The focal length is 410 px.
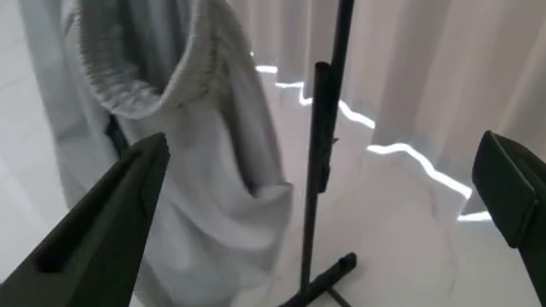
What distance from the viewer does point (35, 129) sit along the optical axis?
152.9cm

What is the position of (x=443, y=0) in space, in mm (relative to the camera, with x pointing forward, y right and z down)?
(1092, 462, -414)

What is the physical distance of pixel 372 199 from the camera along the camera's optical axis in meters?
1.328

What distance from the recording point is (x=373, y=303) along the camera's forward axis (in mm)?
1087

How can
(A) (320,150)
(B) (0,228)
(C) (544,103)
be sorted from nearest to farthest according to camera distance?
(A) (320,150)
(C) (544,103)
(B) (0,228)

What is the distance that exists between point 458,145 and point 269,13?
0.893 metres

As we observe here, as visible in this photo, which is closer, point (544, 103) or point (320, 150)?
point (320, 150)

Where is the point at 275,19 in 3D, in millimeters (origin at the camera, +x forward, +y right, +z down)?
(1638, 12, -530)

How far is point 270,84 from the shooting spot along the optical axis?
1742 mm

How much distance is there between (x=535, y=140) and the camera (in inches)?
40.35

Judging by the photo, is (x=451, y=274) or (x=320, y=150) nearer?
(x=320, y=150)

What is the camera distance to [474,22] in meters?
1.031

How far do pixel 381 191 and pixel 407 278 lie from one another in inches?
12.32

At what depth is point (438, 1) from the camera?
1103 millimetres

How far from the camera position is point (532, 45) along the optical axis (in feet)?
3.069

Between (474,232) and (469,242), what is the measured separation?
44 mm

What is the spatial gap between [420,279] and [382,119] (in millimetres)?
552

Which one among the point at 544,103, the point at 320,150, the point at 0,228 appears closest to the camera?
the point at 320,150

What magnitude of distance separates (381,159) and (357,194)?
185mm

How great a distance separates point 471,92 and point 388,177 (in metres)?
0.402

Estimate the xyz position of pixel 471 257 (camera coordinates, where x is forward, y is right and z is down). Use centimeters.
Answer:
(116.3, 57.5, 30.2)

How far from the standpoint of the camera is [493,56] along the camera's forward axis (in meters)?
1.022

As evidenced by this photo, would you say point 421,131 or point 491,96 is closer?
point 491,96
